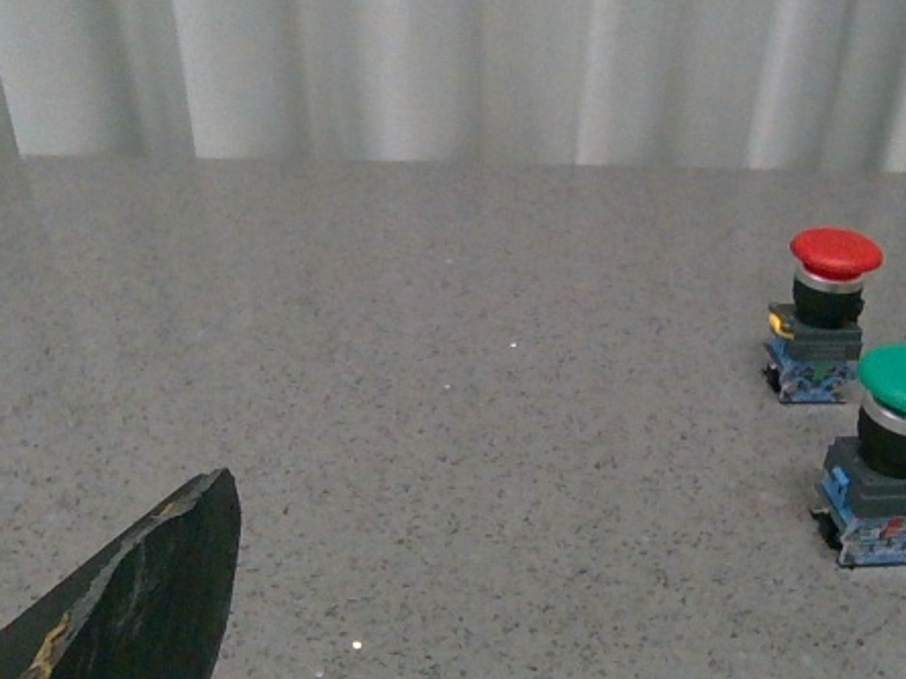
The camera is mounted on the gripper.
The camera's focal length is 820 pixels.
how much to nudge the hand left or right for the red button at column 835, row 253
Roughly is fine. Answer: Right 14 cm.
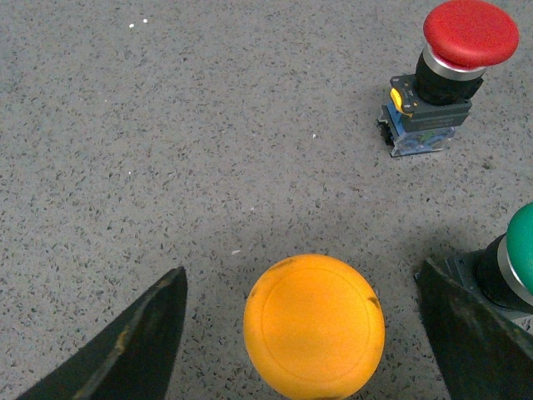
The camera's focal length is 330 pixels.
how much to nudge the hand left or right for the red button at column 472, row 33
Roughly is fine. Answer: Right 8 cm.
